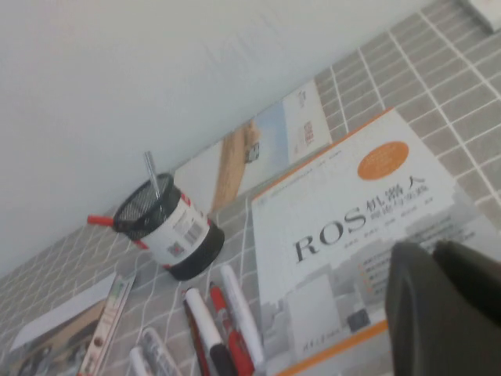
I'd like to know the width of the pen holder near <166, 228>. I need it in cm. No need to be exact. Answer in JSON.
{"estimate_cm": 7}

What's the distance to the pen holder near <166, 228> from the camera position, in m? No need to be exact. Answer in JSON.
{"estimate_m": 0.51}

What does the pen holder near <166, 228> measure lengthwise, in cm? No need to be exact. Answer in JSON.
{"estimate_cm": 12}

